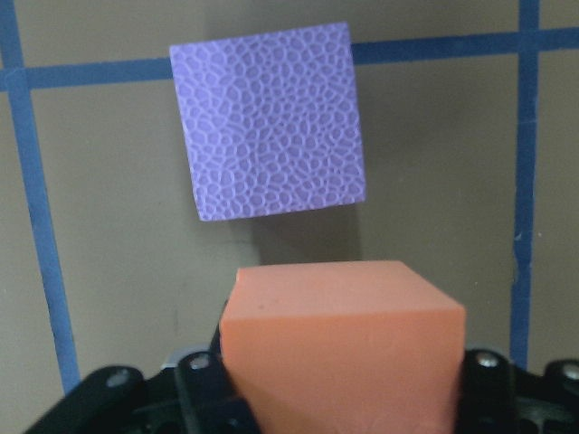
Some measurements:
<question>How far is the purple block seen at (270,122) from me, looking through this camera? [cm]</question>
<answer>About 13.8 centimeters</answer>
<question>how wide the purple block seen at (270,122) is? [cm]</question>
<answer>About 5.7 centimeters</answer>
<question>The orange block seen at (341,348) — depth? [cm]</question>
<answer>About 10.5 centimeters</answer>
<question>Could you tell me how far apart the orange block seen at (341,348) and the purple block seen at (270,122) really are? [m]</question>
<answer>About 0.074 meters</answer>
